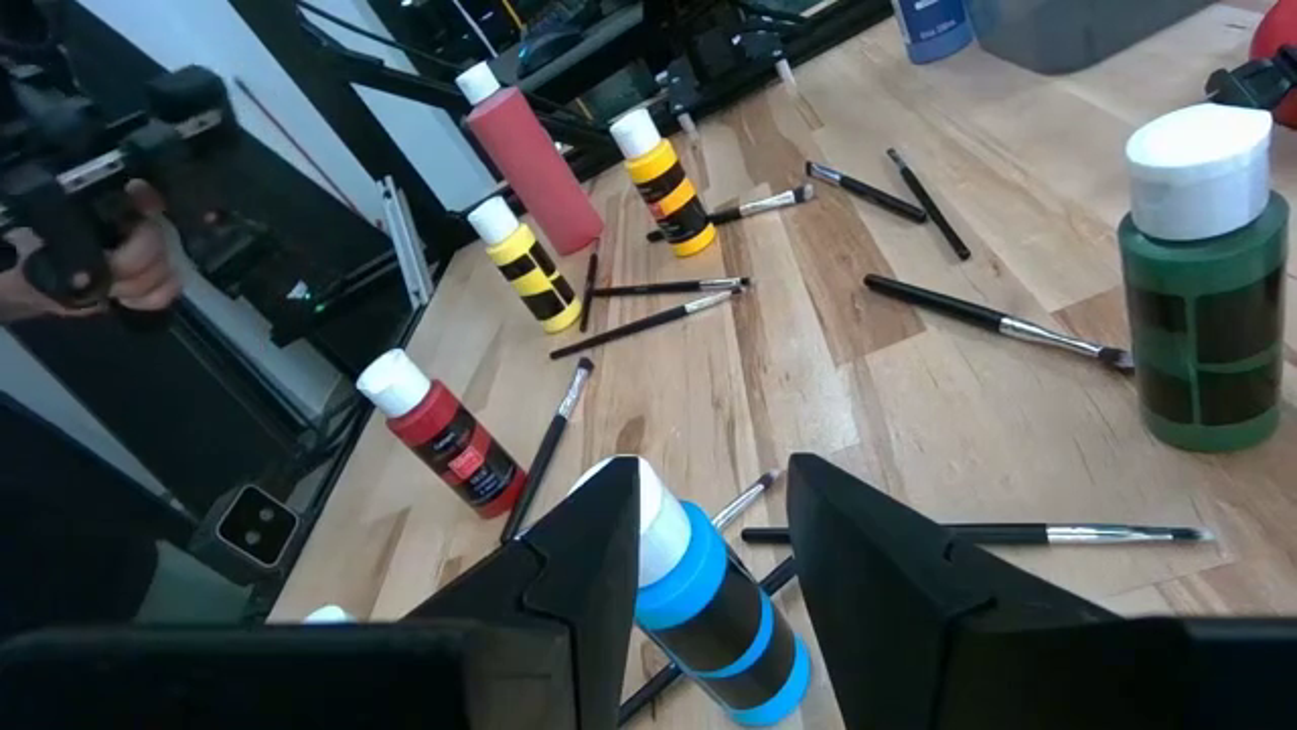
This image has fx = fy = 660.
> Width across the red bottle located at <507, 128>, please. Tell me briefly.
About 0.048 m, judging by the image.
> Need to know how long the yellow bottle located at <659, 179> is before moving on. Tell me briefly.
Somewhere around 0.102 m.
> Need the red bottle located at <507, 128>'s length. Tell me briefly.
It measures roughly 0.164 m.
> Would a 0.02 m slot accommodate the yellow bottle located at <659, 179> widthwise? (yes/no)
no
